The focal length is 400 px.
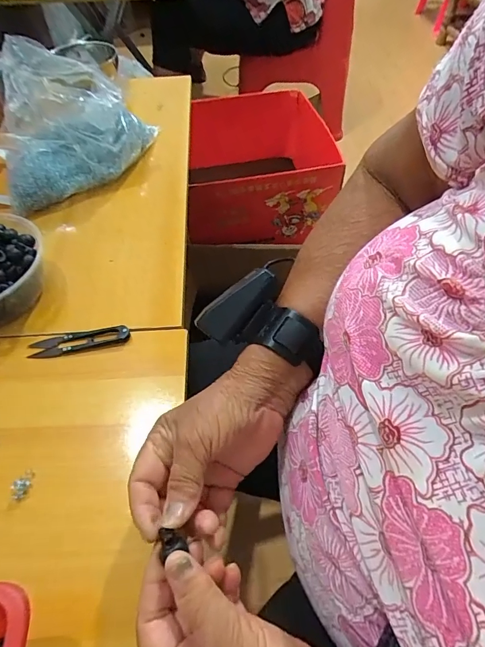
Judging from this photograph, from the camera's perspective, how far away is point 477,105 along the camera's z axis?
0.19 m

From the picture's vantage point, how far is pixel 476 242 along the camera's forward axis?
16.8 centimetres

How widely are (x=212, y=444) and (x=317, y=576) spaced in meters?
0.11

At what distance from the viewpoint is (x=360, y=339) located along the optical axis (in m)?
0.21

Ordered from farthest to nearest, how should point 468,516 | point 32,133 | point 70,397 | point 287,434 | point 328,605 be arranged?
point 32,133
point 70,397
point 287,434
point 328,605
point 468,516

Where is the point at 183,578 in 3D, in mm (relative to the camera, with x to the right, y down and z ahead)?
(-34, 148, 238)

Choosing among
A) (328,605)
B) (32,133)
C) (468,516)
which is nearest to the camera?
(468,516)

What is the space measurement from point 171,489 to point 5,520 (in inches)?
6.44

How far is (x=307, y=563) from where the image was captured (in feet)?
0.90

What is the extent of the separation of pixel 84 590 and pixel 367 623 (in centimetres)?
20.0

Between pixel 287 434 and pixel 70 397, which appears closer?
pixel 287 434

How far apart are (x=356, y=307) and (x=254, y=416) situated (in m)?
0.12

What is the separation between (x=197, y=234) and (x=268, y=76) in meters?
0.83

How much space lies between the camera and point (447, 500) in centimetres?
16.8

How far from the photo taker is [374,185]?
0.31 m

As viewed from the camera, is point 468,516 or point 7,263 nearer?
point 468,516

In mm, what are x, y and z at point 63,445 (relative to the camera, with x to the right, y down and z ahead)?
(-159, 108, 360)

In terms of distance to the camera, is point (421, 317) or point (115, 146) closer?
point (421, 317)

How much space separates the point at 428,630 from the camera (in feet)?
0.55

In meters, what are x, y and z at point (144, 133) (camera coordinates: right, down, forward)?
(-0.147, -0.288, 0.600)

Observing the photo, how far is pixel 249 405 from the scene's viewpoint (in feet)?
0.93

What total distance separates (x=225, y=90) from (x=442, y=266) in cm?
199.2

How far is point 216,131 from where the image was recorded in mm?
1075
